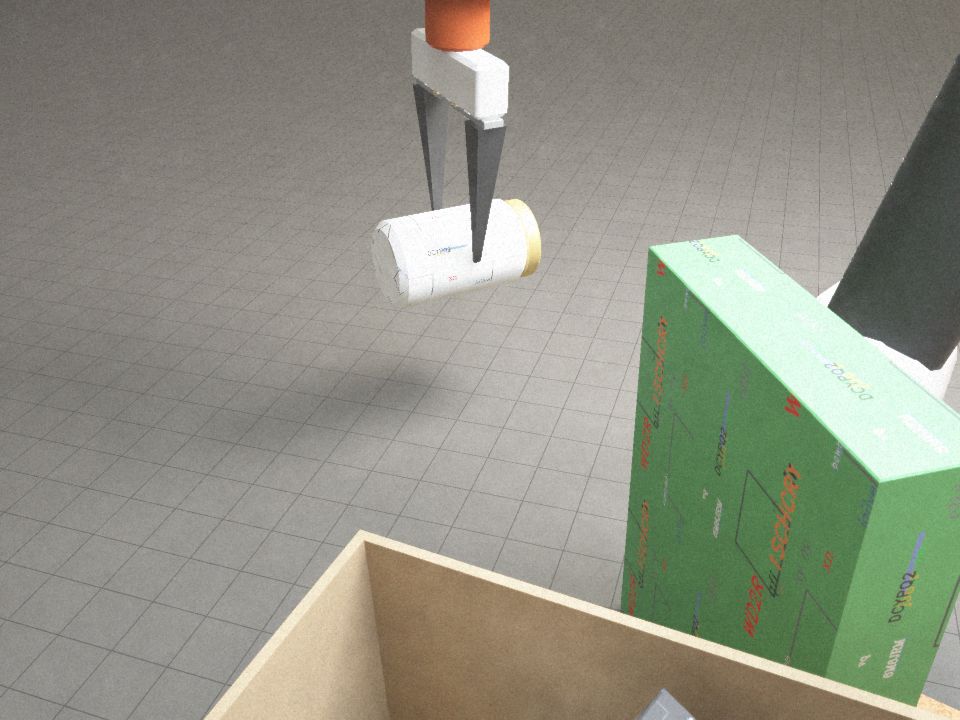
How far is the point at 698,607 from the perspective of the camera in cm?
48.8

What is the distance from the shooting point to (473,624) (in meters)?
0.390

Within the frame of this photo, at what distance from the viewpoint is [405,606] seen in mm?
405

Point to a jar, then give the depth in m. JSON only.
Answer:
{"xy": [445, 253], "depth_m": 0.712}

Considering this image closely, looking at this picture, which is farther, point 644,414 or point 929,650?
point 644,414

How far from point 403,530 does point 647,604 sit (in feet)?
0.741

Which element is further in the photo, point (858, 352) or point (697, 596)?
point (697, 596)

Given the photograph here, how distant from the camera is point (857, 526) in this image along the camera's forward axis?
0.323m

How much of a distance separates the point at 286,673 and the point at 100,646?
0.341m

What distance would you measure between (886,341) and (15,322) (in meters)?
0.971

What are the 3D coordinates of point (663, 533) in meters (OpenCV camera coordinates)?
(0.113, 0.107, 0.525)

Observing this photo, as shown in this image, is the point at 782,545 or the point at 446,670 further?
the point at 446,670

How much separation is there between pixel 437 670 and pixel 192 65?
211.6cm

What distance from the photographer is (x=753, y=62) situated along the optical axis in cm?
202.4

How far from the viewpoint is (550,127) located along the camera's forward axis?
1.644 meters

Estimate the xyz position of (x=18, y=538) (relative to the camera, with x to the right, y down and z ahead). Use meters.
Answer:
(-0.390, 0.151, 0.721)

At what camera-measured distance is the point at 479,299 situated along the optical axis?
41.61 inches

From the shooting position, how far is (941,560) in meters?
0.339
